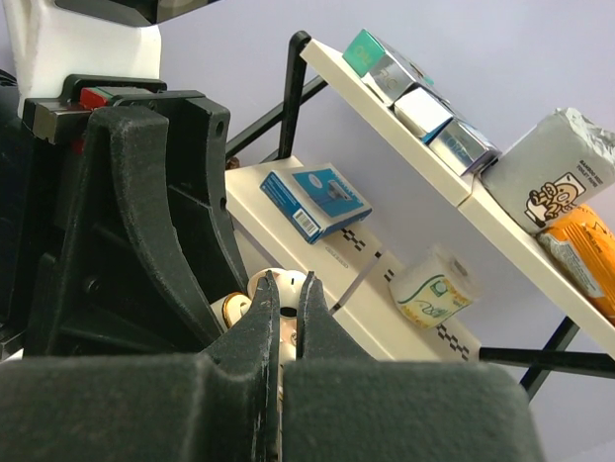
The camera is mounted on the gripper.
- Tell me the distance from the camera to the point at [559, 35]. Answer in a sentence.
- In camera coordinates, the point at [559, 35] has a depth of 54.9 cm.
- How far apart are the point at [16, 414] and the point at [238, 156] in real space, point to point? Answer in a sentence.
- Measured point to point, the point at [16, 414] and the point at [238, 156] are 79.5 cm apart.
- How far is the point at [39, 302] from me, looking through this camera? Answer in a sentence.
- From the lens, the point at [39, 302] is about 12.4 cm away.
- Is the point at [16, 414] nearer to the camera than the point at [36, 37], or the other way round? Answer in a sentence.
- When the point at [36, 37] and the point at [16, 414] are compared by distance to the camera, the closer is the point at [16, 414].
